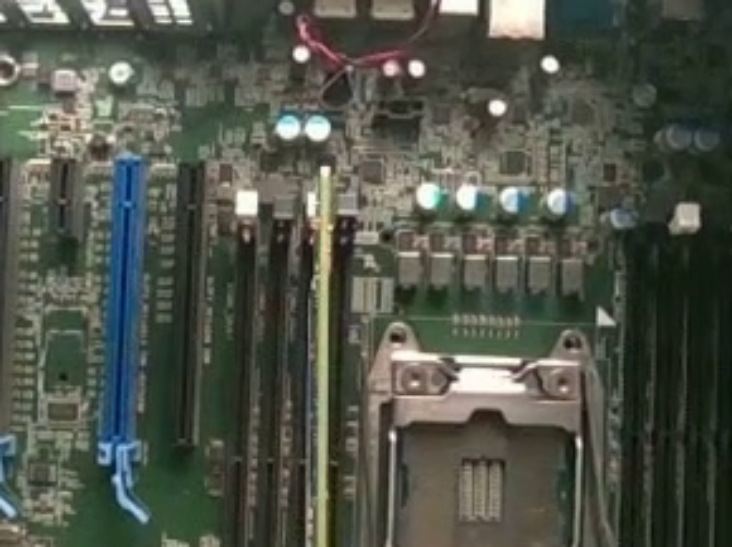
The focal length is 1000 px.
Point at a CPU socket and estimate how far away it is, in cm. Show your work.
Pixel: (483, 447)
Edges: (361, 483), (600, 494)
Size in the image = √((600 − 361)² + (494 − 483)²) = 239 px
Real size ≈ 7.7 cm
Distance from the camera = focal length × real size / size in the image = 1000 × 7.7 / 239 = 32.2 cm
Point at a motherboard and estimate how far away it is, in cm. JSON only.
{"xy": [236, 366], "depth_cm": 32.2}
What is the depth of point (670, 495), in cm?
31.5
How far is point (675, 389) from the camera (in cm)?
31.8
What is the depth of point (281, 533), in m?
0.316
